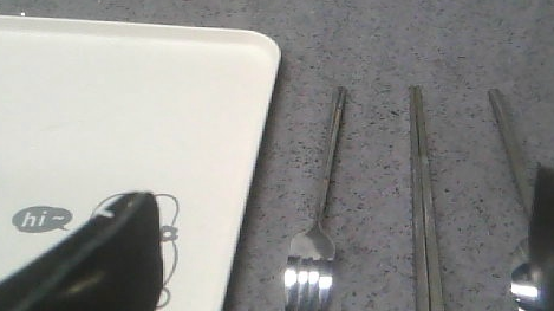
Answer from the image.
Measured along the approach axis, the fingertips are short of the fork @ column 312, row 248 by sixteen centimetres.
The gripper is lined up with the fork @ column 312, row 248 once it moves two centimetres to the left and thirteen centimetres down.
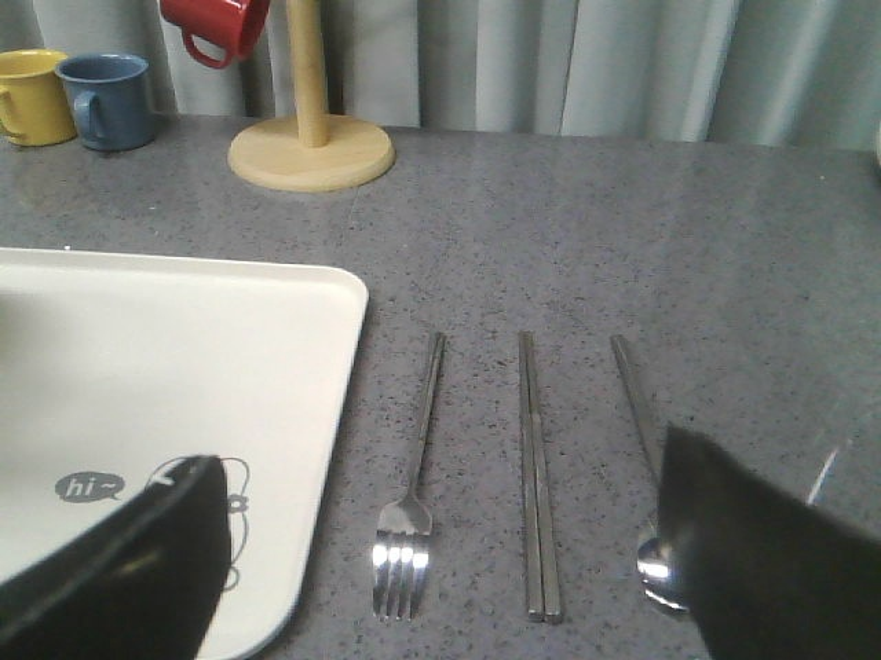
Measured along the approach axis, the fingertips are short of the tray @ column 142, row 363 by twenty-six centimetres.
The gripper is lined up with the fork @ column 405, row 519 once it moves two centimetres to the left and thirteen centimetres down.
